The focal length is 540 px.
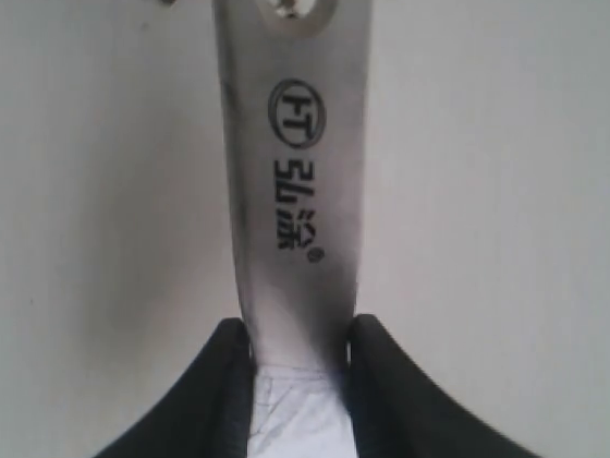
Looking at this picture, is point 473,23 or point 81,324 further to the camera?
point 473,23

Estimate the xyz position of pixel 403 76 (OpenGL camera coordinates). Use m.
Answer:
(0.054, 0.083, -0.293)

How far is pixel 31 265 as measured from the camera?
8.25 inches

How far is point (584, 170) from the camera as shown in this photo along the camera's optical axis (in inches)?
15.01

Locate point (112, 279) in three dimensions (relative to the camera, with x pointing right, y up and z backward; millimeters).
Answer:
(-81, -21, -225)

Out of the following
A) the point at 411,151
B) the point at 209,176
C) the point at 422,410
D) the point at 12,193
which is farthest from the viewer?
the point at 411,151

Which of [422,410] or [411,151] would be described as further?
[411,151]

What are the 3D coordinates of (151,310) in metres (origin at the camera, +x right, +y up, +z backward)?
(-0.067, -0.035, -0.234)

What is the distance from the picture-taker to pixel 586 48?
0.370 m

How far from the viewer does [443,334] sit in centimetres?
32.5

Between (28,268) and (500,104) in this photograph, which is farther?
(500,104)

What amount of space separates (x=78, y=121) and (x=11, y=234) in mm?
51

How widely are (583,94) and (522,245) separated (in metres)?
0.116

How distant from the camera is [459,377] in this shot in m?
0.333

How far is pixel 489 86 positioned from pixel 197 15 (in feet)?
0.608

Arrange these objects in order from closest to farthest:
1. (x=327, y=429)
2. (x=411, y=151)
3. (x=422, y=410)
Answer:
(x=422, y=410) < (x=327, y=429) < (x=411, y=151)

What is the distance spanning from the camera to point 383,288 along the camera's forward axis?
11.79 inches

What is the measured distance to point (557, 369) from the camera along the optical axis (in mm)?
380

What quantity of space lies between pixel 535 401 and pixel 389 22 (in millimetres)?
264

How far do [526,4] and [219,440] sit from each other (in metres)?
0.342

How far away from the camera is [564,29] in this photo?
0.357m

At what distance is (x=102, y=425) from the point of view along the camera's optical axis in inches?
8.93

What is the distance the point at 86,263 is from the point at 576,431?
35.5 cm
